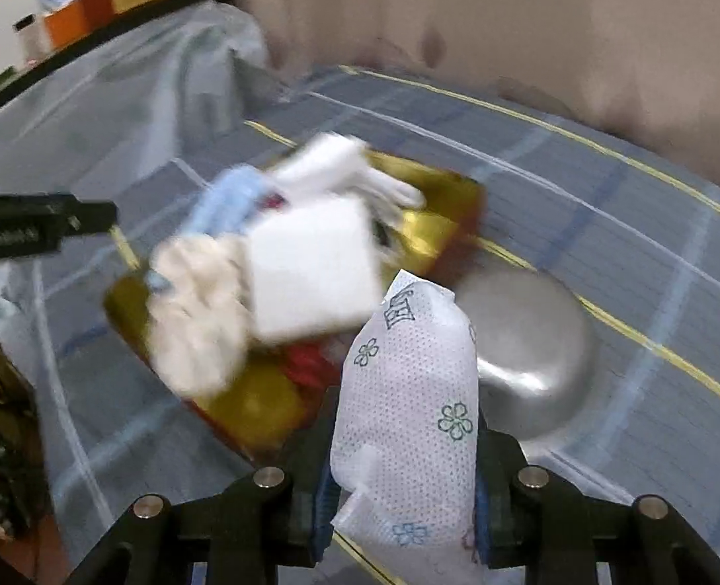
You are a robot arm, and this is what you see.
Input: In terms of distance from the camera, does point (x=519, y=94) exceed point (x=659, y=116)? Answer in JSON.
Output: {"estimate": true}
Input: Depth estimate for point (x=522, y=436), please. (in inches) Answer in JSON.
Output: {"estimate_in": 7.8}
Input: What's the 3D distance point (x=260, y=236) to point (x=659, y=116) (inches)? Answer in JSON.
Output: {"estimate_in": 16.8}
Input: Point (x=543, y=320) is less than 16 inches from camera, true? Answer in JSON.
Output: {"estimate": true}
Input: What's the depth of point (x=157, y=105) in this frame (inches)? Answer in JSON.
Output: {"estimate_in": 29.1}
